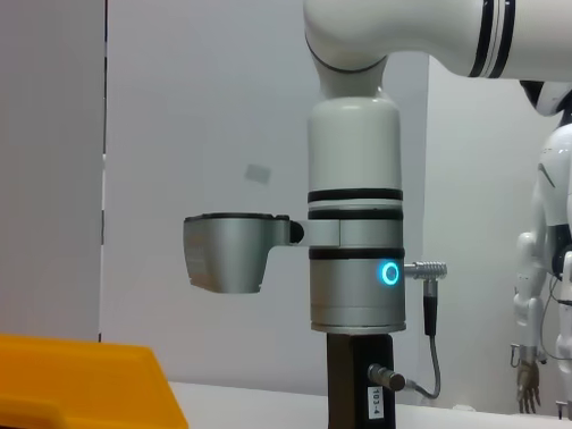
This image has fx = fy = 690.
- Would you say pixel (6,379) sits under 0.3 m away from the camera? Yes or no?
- No
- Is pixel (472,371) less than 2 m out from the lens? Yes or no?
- No
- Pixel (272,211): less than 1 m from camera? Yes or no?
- Yes
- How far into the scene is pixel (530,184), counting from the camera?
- Somewhere near 2.60 m.
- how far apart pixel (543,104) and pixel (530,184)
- Just about 0.49 m.
